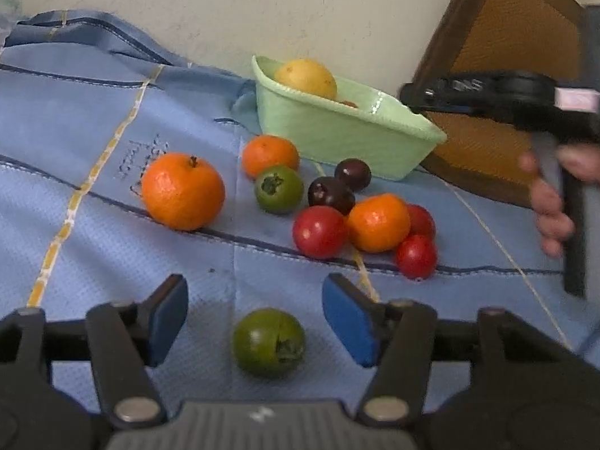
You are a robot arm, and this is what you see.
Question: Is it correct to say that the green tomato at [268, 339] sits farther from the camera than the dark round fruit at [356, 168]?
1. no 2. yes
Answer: 1

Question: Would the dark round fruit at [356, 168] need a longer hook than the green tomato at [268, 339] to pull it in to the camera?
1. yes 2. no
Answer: 1

